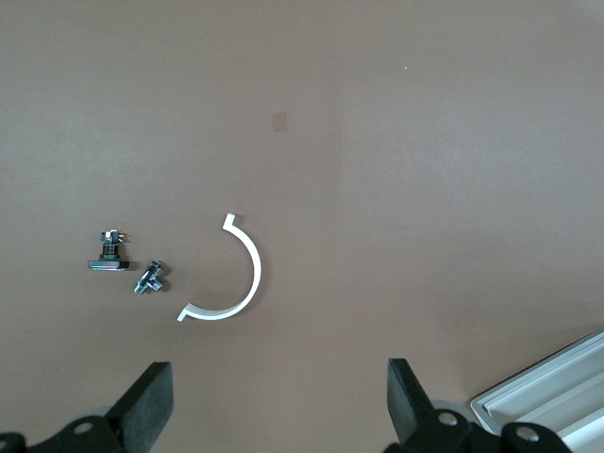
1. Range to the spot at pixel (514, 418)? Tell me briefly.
In this image, the depth of the spot at pixel (514, 418) is roughly 59.7cm.
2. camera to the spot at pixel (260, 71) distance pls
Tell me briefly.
Along the camera's viewing axis, the spot at pixel (260, 71) is 57.9cm out.
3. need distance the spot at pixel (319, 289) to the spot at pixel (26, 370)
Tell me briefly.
The estimated distance from the spot at pixel (26, 370) to the spot at pixel (319, 289) is 52.8cm.
